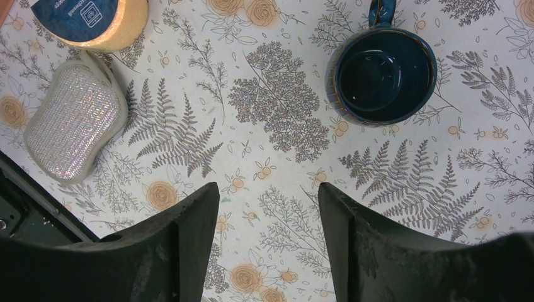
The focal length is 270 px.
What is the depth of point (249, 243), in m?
0.33
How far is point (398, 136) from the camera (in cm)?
27.9
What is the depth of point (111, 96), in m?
0.29
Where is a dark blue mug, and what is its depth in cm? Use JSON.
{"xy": [383, 70], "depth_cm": 26.4}
